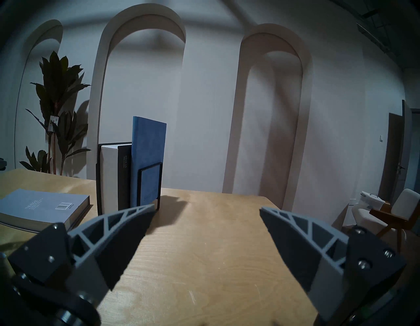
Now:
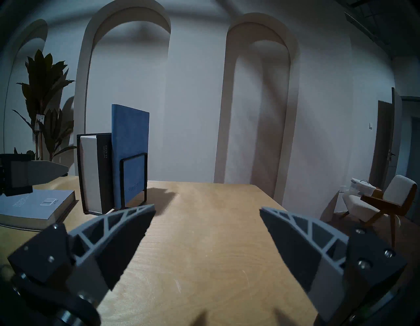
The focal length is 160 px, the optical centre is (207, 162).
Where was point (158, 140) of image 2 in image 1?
[169, 146]
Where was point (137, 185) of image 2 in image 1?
[151, 193]
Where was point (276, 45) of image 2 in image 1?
[288, 56]
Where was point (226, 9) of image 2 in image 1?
[240, 20]
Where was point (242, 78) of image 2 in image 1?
[254, 88]
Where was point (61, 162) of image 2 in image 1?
[73, 164]
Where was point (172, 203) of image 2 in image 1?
[184, 212]
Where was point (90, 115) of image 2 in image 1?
[104, 119]
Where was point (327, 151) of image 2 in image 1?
[338, 163]
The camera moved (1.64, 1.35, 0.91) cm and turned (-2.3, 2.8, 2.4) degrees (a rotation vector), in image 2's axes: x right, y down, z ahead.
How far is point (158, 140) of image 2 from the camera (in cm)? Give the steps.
Match in image 1: (169, 146)
Lens distortion: small
Without the rotation = (169, 146) rotated by (2.3, -2.8, -2.4) degrees = (160, 141)
Disparity in x = 160 - 158 = 2 px, too small to triangulate
Depth by eye ~ 155.9 cm
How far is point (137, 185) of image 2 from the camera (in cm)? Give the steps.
Match in image 1: (151, 193)
Lens distortion: small
Without the rotation = (151, 193) rotated by (2.3, -2.8, -2.4) degrees = (144, 189)
Disparity in x = 144 - 137 = 7 px, too small to triangulate
Depth by eye ~ 39.0 cm
